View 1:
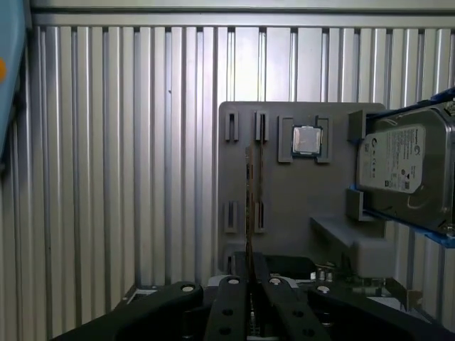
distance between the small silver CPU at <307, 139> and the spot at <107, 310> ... 34.1 centimeters.
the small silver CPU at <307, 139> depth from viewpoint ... 33.5 centimeters.
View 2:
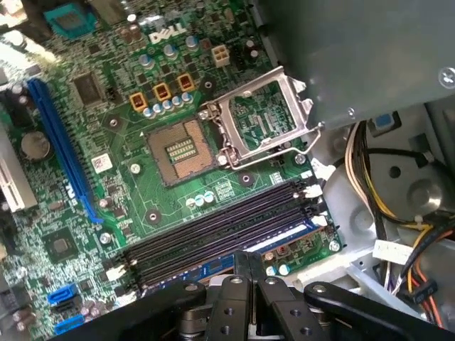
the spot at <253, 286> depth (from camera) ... 11.9 centimeters.
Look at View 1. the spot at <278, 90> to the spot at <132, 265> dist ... 29.3 centimeters.
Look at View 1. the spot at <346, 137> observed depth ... 34.6 centimeters.
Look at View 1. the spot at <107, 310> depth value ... 37.0 centimeters.
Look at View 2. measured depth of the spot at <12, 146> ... 20.3 centimeters.
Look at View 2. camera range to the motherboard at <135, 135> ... 20.7 centimeters.
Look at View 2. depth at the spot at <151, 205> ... 21.0 centimeters.
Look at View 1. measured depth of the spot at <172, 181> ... 35.9 centimeters.
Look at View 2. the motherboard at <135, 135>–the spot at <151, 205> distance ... 5.3 centimeters.
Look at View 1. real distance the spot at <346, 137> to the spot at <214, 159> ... 16.5 centimeters.
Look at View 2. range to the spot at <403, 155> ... 22.5 centimeters.
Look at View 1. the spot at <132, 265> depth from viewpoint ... 36.5 centimeters.
